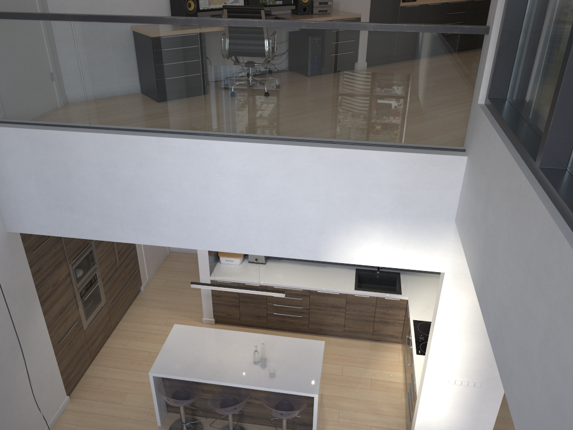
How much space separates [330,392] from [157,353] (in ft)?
7.89

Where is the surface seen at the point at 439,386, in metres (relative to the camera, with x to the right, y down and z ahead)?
(1.48, 1.66, 4.81)

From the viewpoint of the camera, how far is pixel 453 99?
11.8ft

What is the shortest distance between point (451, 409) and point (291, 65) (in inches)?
144

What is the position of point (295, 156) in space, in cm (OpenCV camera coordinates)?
(7, -46, 390)

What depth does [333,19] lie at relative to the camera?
651cm

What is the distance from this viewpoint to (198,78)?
3830mm

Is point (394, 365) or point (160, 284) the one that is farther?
point (160, 284)

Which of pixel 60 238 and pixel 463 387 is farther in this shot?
pixel 60 238

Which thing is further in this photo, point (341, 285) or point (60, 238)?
point (341, 285)

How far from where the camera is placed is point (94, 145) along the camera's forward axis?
4.14 meters

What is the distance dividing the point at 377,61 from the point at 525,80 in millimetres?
1001

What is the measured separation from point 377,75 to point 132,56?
187 centimetres

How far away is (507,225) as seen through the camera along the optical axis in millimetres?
2612

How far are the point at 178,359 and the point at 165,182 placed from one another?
2322 mm

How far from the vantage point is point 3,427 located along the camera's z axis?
16.1 feet

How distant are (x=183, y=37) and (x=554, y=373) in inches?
126

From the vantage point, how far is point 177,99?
3.94m

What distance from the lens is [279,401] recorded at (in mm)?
5301

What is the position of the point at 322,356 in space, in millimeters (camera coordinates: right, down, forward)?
(407, 1598, 5590)

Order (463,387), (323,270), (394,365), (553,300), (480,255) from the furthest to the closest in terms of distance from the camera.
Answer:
(323,270) → (394,365) → (463,387) → (480,255) → (553,300)

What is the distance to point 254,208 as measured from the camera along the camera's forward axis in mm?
4182

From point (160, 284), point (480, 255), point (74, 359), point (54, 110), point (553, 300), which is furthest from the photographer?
point (160, 284)
